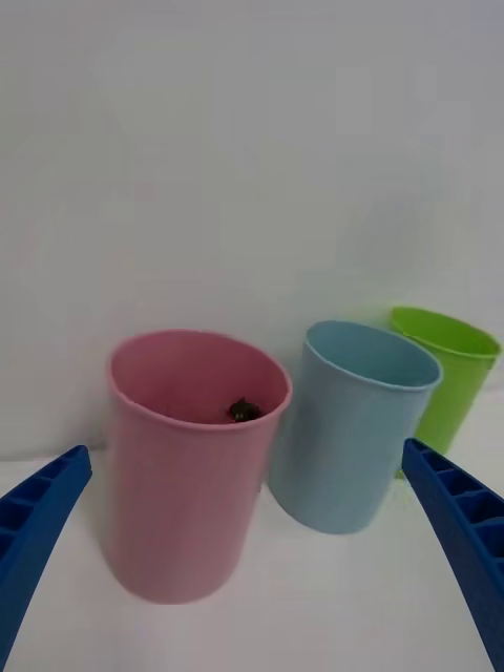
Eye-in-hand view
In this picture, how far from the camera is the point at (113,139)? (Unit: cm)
I'd estimate 41.4 centimetres.
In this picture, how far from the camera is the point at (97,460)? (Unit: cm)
I'd estimate 54.9 centimetres.
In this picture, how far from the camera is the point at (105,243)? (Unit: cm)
I'd estimate 45.4 centimetres.
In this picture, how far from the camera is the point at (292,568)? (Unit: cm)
I'd estimate 45.4 centimetres.
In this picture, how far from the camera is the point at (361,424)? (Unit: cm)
I'd estimate 43.6 centimetres.
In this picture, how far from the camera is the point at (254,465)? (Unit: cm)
I'd estimate 34.9 centimetres.
